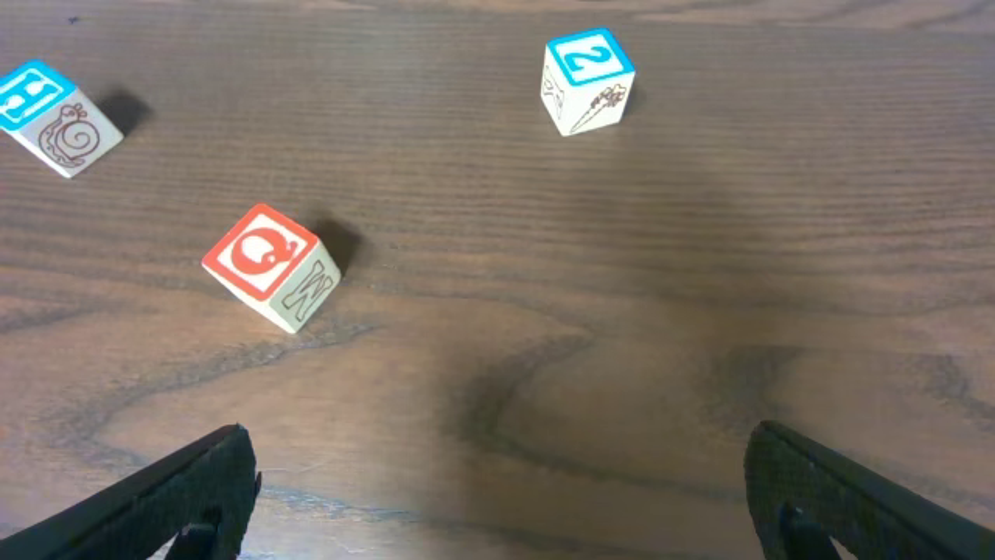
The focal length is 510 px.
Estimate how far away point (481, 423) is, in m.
0.177
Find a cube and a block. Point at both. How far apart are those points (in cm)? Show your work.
Cube: pixel (588, 72), depth ≈ 20.7 cm
Block: pixel (271, 263), depth ≈ 17.1 cm
Difference in the image plane ≈ 14.0 cm
Depth difference = 20.7 - 17.1 = 3.6 cm
Total distance = sqrt(difference in the image plane^2 + depth difference^2) = sqrt(14.0^2 + 3.6^2) = 14.5 cm
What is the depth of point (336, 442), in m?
0.174
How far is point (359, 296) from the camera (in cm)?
19.8
